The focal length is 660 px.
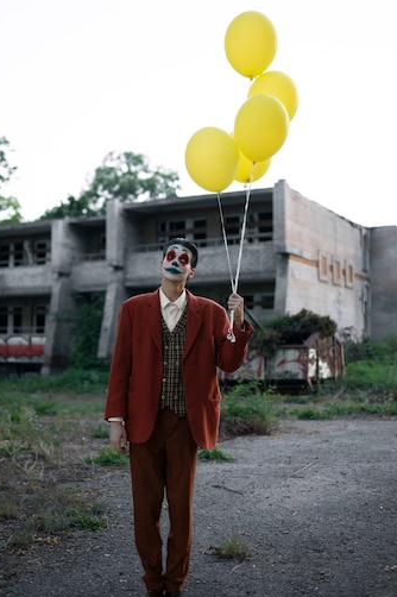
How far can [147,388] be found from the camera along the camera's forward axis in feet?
11.6

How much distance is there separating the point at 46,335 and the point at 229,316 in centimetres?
2227

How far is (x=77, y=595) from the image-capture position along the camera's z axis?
370 cm

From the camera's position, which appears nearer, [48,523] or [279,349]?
[48,523]

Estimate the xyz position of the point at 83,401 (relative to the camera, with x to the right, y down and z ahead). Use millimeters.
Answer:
(-2921, 2614, 16903)

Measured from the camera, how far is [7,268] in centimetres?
2736

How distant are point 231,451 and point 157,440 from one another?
16.4 feet

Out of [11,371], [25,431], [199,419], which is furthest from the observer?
[11,371]

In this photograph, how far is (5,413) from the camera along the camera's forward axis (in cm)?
1217

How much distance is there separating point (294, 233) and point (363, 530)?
1670 cm

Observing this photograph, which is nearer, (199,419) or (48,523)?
(199,419)

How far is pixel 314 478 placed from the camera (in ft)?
21.6

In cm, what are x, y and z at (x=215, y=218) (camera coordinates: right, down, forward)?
(64, -300, 2461)

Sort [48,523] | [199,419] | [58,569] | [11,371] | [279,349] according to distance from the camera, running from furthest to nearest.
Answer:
1. [11,371]
2. [279,349]
3. [48,523]
4. [58,569]
5. [199,419]

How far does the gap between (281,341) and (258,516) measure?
10.8 metres

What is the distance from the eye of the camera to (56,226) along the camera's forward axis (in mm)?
25774

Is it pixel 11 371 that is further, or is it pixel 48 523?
pixel 11 371

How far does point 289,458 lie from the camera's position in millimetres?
7802

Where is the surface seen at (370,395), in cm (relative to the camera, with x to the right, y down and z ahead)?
(381, 215, 1476)

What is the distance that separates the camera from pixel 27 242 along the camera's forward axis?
29076 mm

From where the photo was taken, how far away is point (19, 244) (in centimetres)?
2956

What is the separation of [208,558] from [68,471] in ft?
10.6

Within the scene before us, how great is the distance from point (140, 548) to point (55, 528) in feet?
5.90
